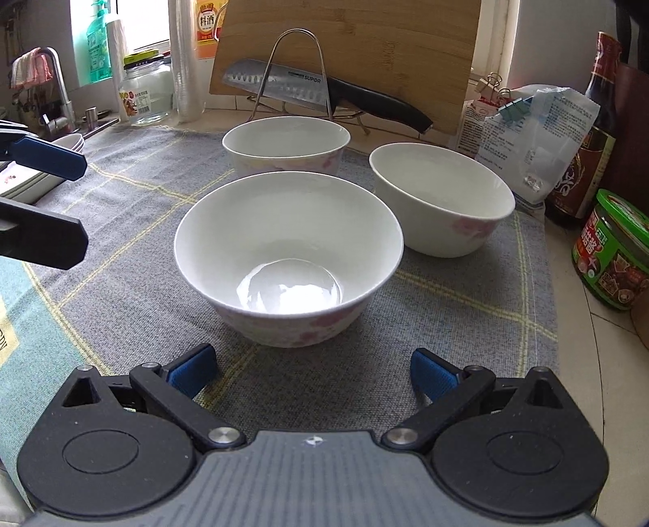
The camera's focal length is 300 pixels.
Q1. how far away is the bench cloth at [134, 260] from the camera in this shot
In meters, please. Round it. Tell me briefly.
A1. About 0.20 metres from the camera.

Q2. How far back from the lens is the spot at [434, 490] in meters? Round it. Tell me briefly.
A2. Looks like 0.04 metres.

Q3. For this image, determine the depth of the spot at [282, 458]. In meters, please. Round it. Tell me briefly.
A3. Roughly 0.05 metres.

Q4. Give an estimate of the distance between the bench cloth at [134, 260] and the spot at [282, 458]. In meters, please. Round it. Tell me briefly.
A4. My estimate is 0.21 metres.

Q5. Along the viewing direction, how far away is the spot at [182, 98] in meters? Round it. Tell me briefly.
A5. That's 0.42 metres.

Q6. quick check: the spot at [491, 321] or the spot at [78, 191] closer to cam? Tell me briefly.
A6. the spot at [491, 321]

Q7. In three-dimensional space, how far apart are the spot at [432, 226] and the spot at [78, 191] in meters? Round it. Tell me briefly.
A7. They're about 0.40 metres apart.

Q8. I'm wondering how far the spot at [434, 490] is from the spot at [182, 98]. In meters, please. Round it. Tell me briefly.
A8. I'd say 0.57 metres.

